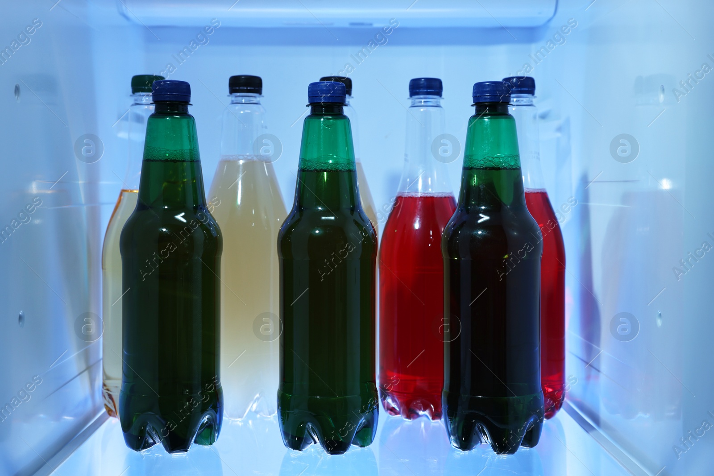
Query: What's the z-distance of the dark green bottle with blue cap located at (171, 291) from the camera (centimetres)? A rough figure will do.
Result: ~81 centimetres
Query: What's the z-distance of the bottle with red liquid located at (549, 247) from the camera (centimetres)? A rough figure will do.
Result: ~92 centimetres
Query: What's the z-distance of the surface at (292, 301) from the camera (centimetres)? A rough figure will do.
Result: ~81 centimetres
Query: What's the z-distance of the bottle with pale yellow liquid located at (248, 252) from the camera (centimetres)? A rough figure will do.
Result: ~90 centimetres
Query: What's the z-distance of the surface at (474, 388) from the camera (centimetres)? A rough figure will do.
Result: ~80 centimetres
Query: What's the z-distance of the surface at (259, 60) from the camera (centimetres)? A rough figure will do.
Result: ~103 centimetres
